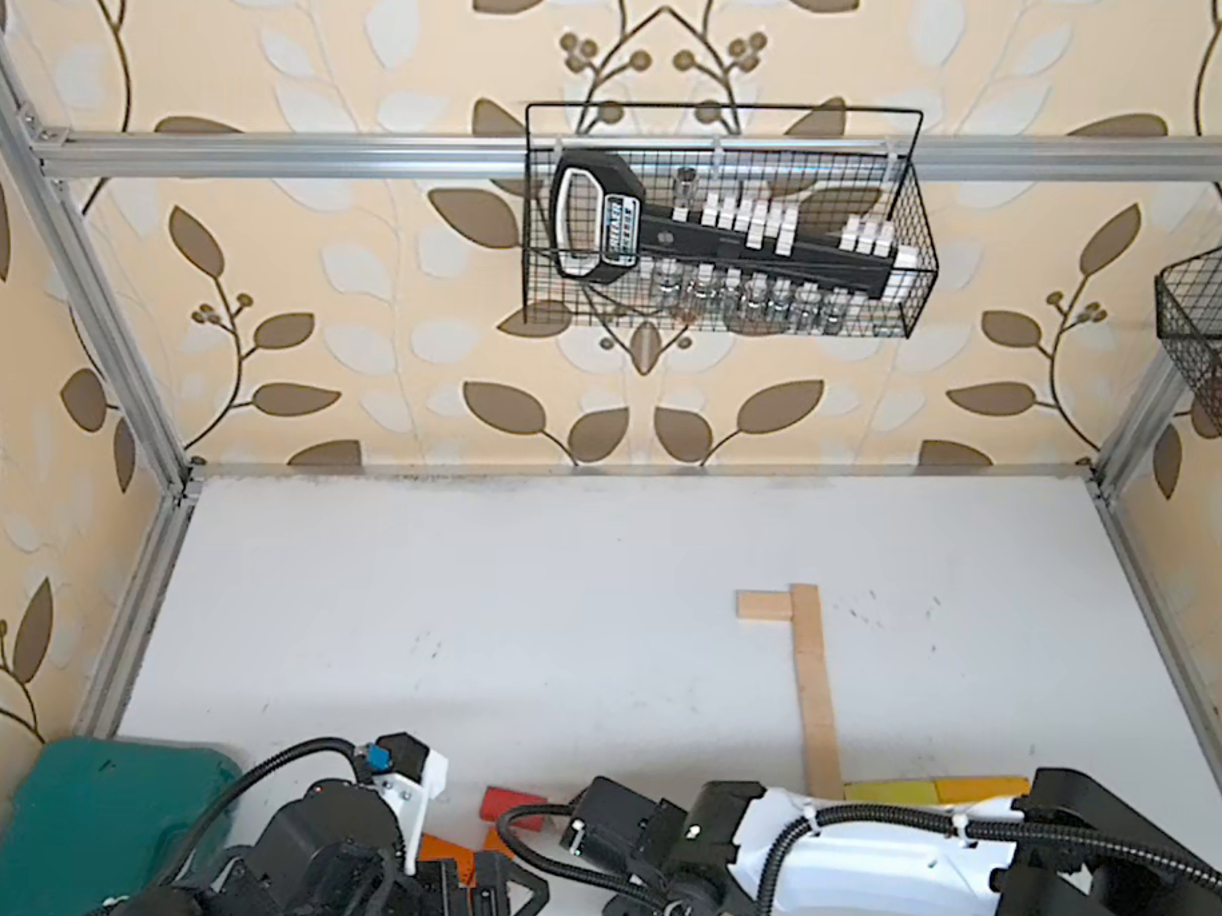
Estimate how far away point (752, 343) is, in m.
1.128
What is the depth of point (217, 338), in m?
1.118
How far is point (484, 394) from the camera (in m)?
1.180
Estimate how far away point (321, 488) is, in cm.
122.3
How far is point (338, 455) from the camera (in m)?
1.253
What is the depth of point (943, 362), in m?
1.136
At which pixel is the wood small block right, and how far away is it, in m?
(753, 606), 1.092 m
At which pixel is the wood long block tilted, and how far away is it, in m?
(808, 641), 1.063 m
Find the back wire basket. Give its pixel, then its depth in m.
(880, 182), 0.938 m
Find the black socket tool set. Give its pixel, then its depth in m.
(602, 224), 0.873 m
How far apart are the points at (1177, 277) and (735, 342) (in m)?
0.434
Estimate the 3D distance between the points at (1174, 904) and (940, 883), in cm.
10.9
